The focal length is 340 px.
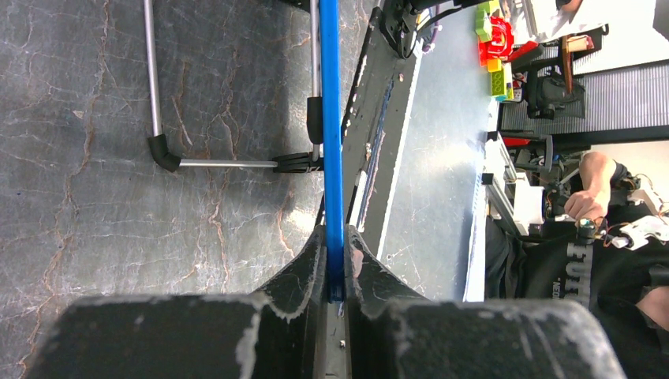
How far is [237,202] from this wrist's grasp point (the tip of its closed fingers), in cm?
14.5

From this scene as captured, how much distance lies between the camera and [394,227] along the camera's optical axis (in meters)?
0.470

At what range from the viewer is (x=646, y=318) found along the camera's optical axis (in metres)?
0.789

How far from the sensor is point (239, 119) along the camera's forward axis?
0.271 metres

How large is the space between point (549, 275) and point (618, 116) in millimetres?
3256

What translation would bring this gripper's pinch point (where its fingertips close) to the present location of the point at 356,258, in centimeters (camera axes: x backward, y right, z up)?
(4.5, 0.7, -0.2)

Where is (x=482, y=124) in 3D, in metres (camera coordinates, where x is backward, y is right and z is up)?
(-0.806, 0.339, 0.158)

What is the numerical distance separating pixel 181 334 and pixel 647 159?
4.239 m

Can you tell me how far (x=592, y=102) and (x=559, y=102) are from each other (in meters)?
0.290

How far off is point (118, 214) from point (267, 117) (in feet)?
0.455

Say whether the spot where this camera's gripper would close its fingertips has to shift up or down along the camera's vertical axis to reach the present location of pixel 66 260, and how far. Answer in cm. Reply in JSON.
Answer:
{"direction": "down", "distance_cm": 1.9}

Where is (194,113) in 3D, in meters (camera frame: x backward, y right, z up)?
(-0.241, -0.103, 0.055)

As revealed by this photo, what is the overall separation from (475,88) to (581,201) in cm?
43.8

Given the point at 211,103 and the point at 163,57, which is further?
the point at 211,103

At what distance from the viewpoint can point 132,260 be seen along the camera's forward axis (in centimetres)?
21.0

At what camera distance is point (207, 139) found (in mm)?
250

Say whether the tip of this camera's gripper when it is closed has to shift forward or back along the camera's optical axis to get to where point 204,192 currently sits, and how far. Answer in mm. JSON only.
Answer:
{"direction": "forward", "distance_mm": 99}

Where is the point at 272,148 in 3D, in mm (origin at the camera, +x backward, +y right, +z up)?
(-298, -59, 37)

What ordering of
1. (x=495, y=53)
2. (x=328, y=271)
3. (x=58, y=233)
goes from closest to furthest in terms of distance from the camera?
1. (x=328, y=271)
2. (x=58, y=233)
3. (x=495, y=53)

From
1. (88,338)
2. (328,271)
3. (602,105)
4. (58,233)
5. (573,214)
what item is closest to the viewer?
(88,338)

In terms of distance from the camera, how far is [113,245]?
0.663 feet

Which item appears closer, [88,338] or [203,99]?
[88,338]

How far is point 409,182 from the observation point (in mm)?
502

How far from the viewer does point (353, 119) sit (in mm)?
395

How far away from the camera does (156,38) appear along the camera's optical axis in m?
0.220

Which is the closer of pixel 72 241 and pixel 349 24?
pixel 72 241

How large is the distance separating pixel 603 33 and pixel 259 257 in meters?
3.827
